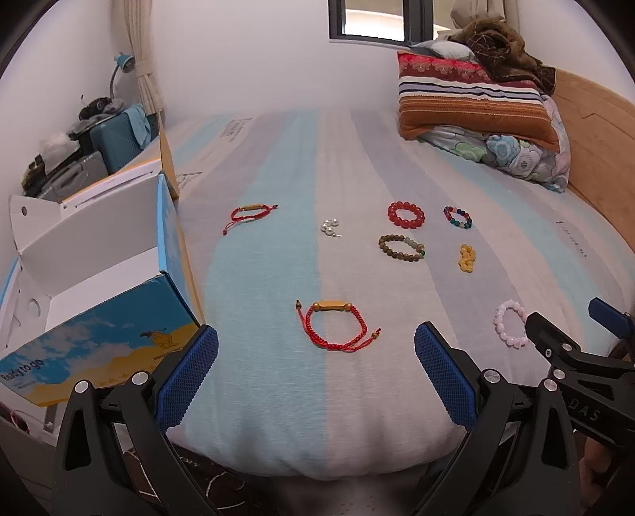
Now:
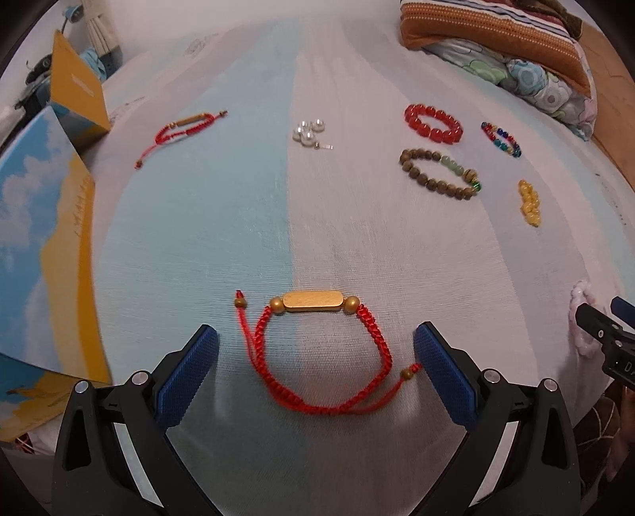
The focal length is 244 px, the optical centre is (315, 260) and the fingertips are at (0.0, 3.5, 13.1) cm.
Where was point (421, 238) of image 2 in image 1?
[384, 281]
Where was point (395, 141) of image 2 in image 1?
[378, 230]
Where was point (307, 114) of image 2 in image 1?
[327, 212]
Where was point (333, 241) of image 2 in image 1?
[339, 281]
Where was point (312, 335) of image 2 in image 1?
[330, 320]
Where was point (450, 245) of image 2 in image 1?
[401, 284]
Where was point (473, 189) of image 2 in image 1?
[420, 255]
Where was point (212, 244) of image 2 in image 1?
[280, 281]
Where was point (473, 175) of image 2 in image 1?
[421, 247]
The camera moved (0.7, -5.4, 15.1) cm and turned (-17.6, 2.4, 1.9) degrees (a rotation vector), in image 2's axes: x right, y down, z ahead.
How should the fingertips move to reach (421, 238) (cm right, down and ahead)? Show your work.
In image 1: (384, 281)
Lens distortion: too large to triangulate
Depth by eye ≈ 14.1 cm
Right of the camera ≈ 6.5 cm
Down from the camera ≈ -1.4 cm
From the fingertips = (right, down, depth) - fingertips = (6.5, -1.4, 14.1) - (0.0, 3.5, 13.1) = (6.5, -4.9, 1.0) cm
Between the fingers? no
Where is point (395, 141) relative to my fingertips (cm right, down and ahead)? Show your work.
In image 1: (378, 230)
Lens distortion: too large to triangulate
Depth by eye ≈ 19.1 cm
Right of the camera ≈ 7.1 cm
Down from the camera ≈ -10.7 cm
From the fingertips = (right, down, depth) - fingertips = (7.1, -10.7, 19.1) - (0.0, 3.5, 13.1) = (7.1, -14.2, 6.0) cm
Between the fingers? no
